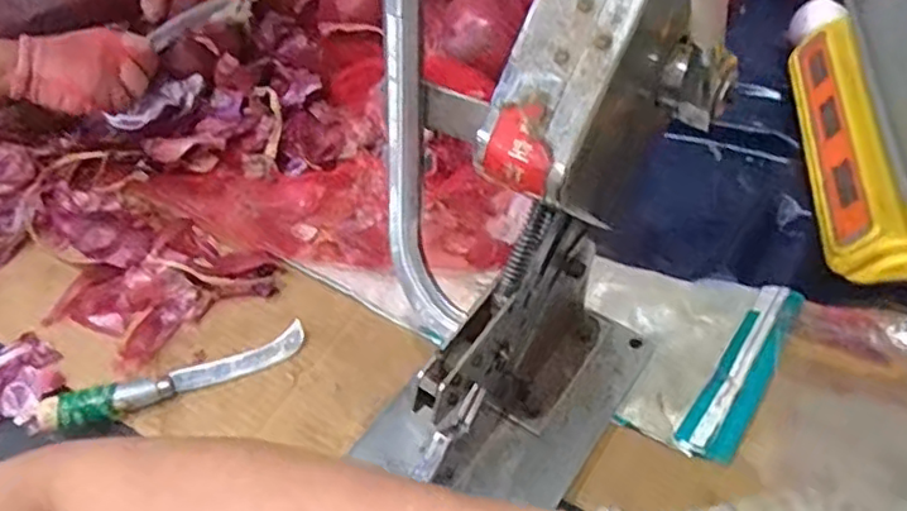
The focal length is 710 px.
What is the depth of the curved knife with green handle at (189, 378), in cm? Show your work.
Edge pixels: (30, 424), (306, 337)
Physical size ≈ 22.6 cm
Apparent size = √((306 − 30)² + (424 − 337)²) = 289 px
Distance = focal length × physical size / apparent size = 710 × 22.6 / 289 = 55.5 cm
